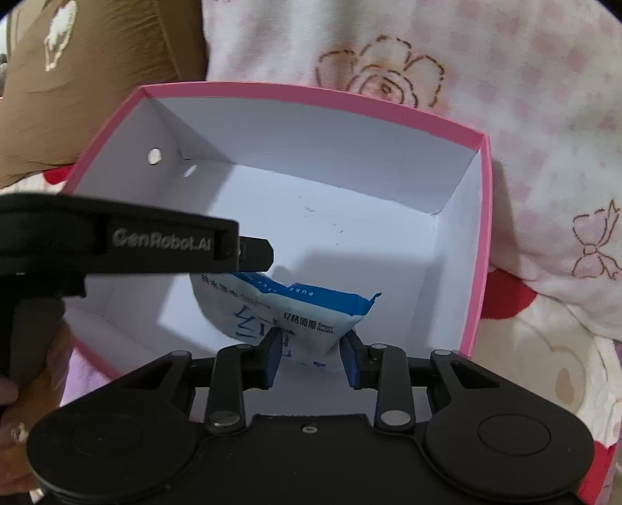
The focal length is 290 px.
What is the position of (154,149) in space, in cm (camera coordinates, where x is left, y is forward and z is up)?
(15.4, 24.1, 11.9)

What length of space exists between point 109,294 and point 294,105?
238mm

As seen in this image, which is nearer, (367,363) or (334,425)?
(334,425)

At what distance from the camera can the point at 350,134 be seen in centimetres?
18.7

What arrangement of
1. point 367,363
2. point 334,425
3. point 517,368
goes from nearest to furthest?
point 334,425, point 367,363, point 517,368

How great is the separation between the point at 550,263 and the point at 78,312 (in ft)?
1.310

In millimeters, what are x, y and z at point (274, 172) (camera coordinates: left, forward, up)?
(34, 269, 93)

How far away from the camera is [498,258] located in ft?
0.690

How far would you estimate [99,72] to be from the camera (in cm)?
20.3

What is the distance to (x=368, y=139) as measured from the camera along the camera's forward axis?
0.185 metres

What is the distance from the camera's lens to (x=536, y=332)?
0.653 ft

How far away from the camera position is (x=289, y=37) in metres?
0.165

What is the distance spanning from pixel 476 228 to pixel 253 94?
0.555 feet

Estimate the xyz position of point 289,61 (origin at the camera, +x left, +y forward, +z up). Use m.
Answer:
(0.015, 0.180, 0.159)

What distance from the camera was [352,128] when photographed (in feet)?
0.590

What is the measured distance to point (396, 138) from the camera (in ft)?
0.568

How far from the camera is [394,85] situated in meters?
0.168

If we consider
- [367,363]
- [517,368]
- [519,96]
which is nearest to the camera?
[367,363]

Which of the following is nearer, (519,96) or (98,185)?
(519,96)

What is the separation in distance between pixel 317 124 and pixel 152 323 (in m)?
0.213

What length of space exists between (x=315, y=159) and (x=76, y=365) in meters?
0.282

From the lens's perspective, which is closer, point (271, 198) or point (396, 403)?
point (396, 403)

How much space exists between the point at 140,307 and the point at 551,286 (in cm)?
37.1
